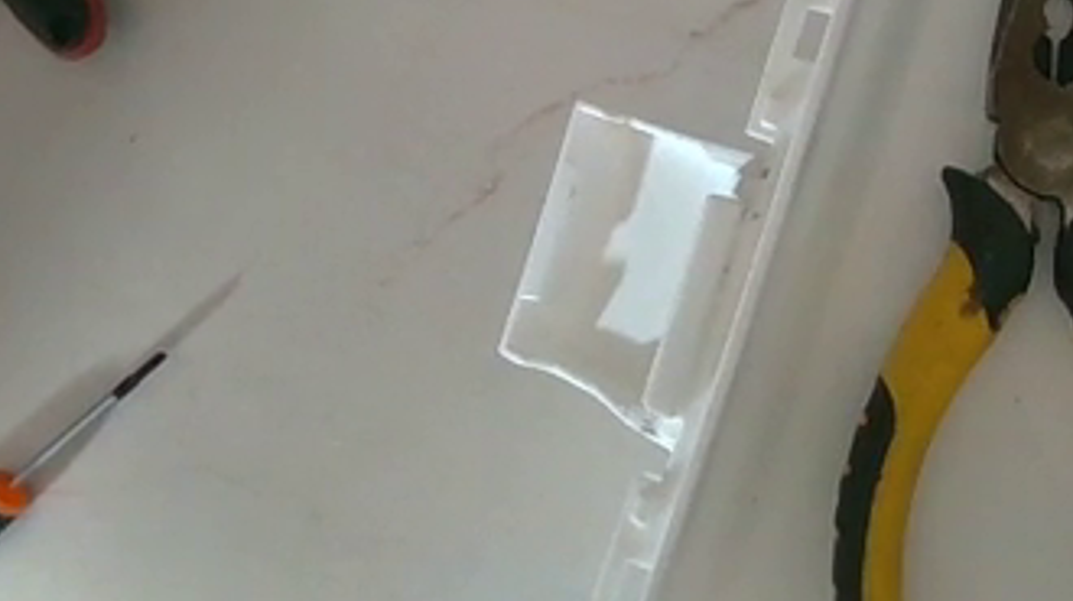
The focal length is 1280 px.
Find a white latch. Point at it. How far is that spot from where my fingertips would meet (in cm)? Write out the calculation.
Where the fingertips would meet: at (545, 599), depth ≈ 9.4 cm
White latch: at (622, 281), depth ≈ 22.4 cm
Forward = object depth - fingertip depth = 22.4 - 9.4 = 13.0 cm
Right of the fingertips ≈ 1.5 cm
Down from the fingertips ≈ -0.9 cm
Distance = √(forward² + right² + down²) = √(13.0² + 1.5² + (-0.9)²) = 13.1 cm
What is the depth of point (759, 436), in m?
0.24
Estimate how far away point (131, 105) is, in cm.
29.2
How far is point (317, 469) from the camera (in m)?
0.27
